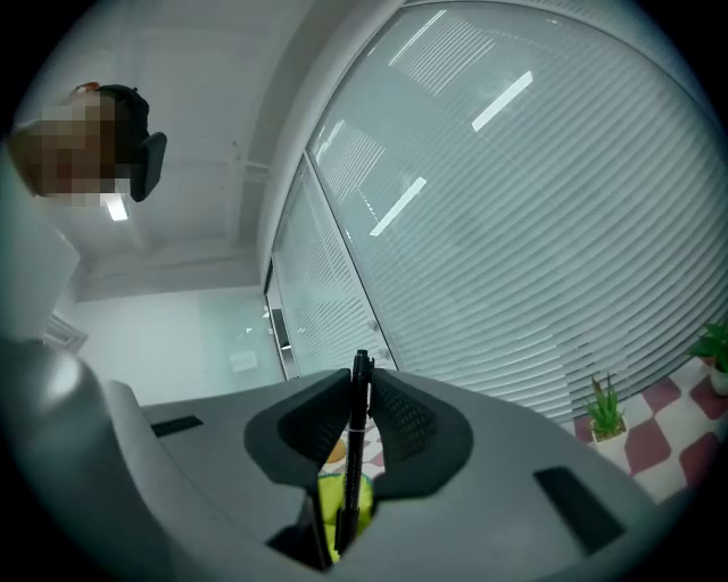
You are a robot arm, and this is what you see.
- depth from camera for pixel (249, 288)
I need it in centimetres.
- That's 213.2 centimetres.
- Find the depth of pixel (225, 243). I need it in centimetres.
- Close to 226.2 centimetres.
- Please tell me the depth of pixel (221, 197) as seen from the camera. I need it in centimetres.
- Around 169.5 centimetres.
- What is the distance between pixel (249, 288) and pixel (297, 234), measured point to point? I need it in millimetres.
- Approximately 1607 millimetres.
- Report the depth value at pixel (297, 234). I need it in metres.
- It's about 1.081 metres away.
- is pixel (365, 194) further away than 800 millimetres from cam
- no
